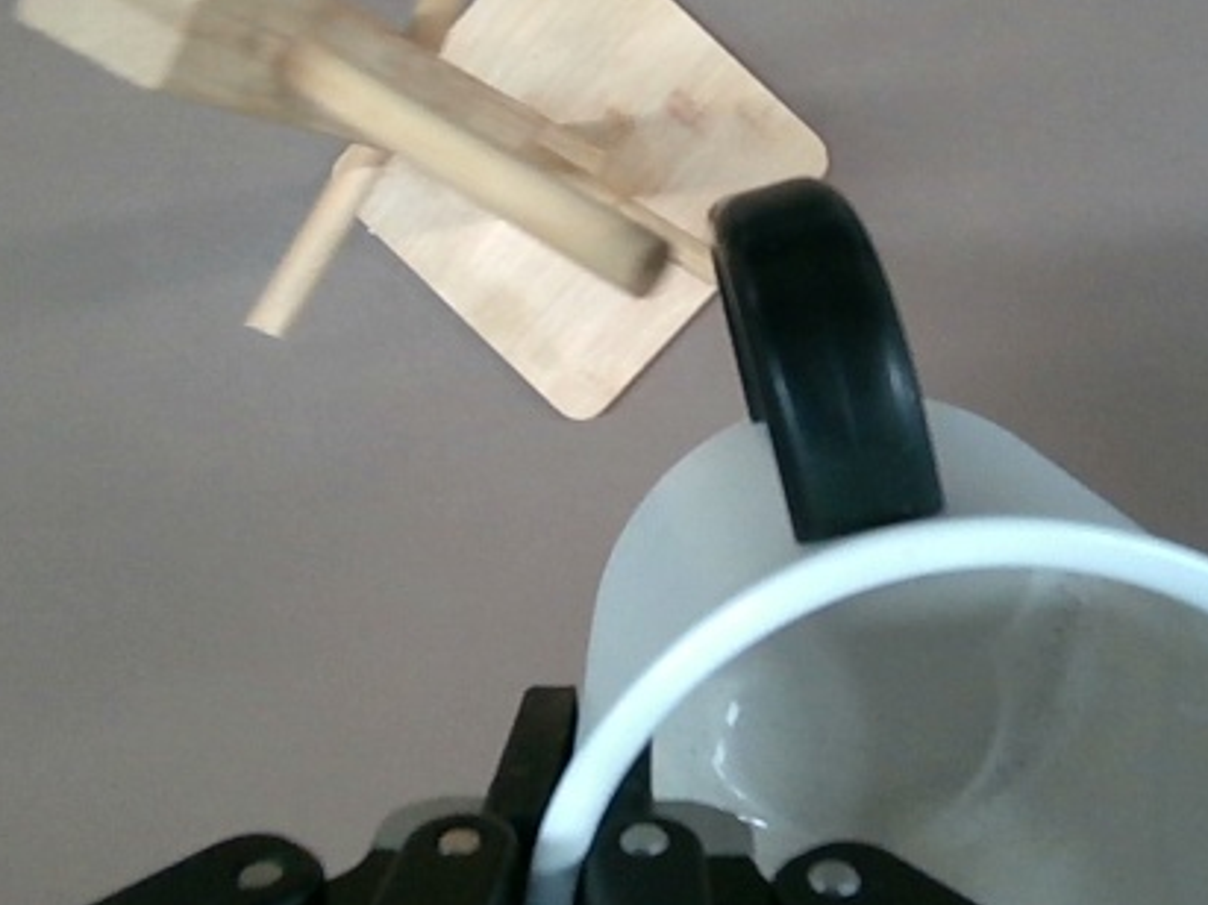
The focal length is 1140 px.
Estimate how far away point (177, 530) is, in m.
0.54
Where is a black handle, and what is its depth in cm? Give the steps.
Position in the image: (824, 357)
Endpoints: (780, 183), (866, 528)
Size in pixels = √((866 - 780)² + (528 - 183)²) = 356 px
Physical size ≈ 3.8 cm
Depth = focal length · physical size / size in pixels = 1140 · 3.8 / 356 = 12.2 cm
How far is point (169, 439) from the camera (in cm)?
53.4
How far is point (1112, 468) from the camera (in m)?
0.48
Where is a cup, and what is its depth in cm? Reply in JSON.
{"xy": [968, 674], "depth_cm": 18.5}
